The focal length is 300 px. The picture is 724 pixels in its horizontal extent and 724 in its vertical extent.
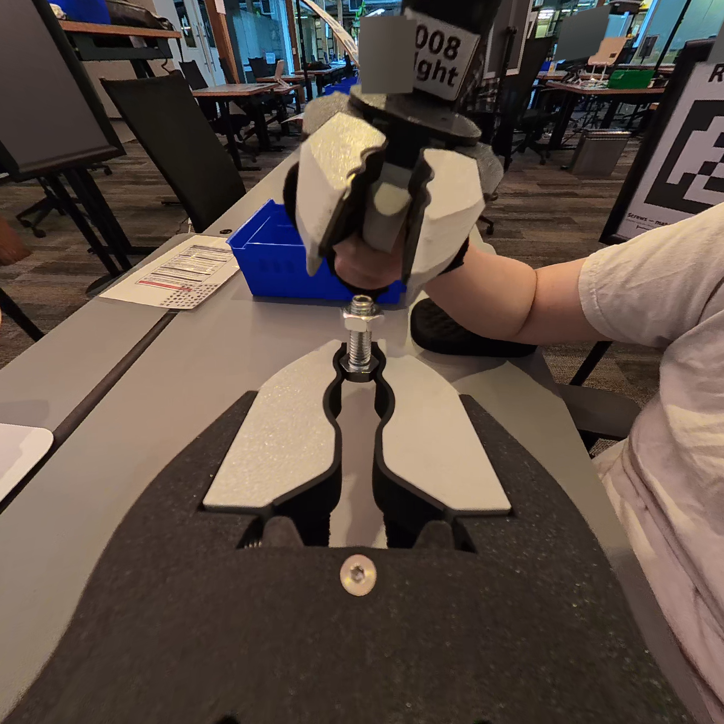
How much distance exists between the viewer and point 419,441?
0.079m

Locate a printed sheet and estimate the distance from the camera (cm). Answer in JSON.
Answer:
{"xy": [184, 270], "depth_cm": 61.6}

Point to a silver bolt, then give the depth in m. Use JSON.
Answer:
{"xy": [358, 347], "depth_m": 0.109}

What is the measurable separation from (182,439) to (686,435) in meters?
0.491

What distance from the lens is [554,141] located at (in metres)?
4.029

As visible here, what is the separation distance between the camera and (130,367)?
1.396 feet

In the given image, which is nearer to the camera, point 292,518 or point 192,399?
point 292,518

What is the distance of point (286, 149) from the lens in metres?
4.646

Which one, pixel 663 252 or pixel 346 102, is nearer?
pixel 346 102

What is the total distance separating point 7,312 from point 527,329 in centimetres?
125.5

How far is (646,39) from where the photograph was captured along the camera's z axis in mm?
4030

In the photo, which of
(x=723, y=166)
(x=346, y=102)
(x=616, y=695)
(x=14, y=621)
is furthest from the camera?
(x=723, y=166)

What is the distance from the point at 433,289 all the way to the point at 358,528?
0.833 ft

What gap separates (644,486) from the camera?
307 millimetres

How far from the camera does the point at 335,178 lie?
0.102m

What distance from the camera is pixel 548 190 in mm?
3082

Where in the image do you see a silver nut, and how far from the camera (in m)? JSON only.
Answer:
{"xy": [361, 318], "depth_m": 0.100}

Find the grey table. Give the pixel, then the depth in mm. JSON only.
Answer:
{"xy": [235, 372], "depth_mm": 415}

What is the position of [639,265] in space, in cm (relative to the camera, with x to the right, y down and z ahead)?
(26.2, -9.1, 28.7)

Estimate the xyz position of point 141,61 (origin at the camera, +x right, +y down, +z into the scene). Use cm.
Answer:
(-159.5, -217.0, 219.4)

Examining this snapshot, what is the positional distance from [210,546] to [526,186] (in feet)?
13.245

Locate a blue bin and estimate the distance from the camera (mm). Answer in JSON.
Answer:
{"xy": [274, 266], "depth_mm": 493}
